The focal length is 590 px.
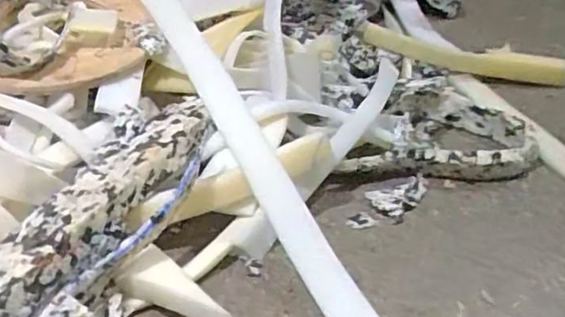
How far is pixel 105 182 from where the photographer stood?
0.622m

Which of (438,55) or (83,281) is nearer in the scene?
(83,281)

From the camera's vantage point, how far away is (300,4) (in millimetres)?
1007

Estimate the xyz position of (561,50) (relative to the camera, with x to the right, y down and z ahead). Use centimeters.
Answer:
(48.9, -19.0, 103.2)

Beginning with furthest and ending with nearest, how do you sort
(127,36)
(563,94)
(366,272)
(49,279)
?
(563,94) > (127,36) > (366,272) > (49,279)

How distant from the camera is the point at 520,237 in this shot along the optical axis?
656 millimetres

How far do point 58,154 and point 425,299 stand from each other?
0.448m

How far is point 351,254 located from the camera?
0.649 m

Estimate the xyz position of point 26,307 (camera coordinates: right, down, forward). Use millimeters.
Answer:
(-230, 134, 529)

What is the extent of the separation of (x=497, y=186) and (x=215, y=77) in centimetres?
38.3

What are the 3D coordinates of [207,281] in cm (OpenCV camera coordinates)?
(-7.9, 13.0, 62.4)

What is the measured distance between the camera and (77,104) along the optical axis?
75.1cm

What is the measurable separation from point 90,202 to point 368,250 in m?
0.302

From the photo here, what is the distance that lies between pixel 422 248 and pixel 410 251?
0.046 feet

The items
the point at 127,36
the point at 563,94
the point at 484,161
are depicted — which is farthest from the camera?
the point at 563,94

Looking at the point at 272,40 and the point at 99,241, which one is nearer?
the point at 99,241

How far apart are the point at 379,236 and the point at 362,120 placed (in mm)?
168

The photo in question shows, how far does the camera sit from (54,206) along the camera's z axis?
1.990 ft

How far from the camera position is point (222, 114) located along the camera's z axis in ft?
2.549

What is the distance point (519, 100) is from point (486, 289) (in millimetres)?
392

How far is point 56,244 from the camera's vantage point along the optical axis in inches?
21.95

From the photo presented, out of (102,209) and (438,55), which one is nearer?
(102,209)

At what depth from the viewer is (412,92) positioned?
2.746ft
